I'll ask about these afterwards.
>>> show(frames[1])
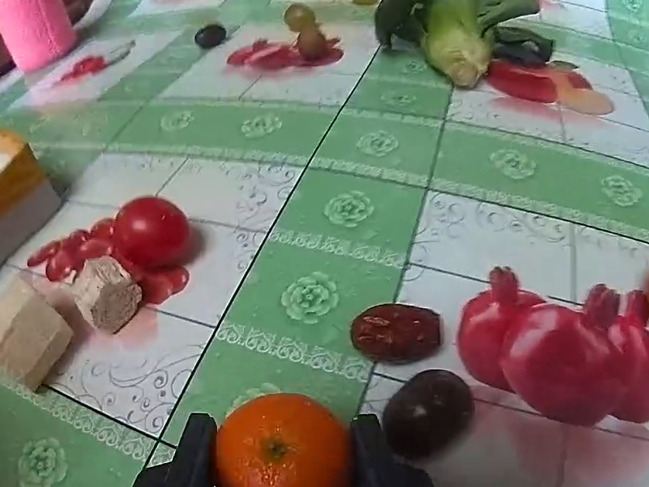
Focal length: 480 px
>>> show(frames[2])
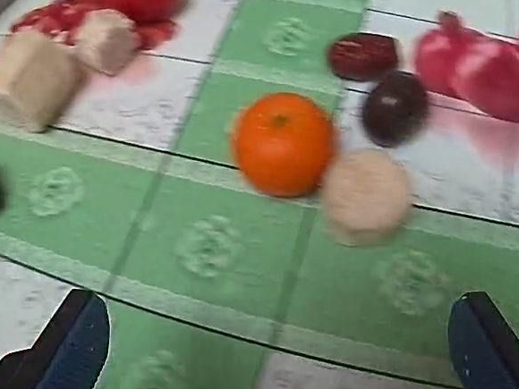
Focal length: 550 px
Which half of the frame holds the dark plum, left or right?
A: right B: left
A: right
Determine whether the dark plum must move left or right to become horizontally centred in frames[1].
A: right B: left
B: left
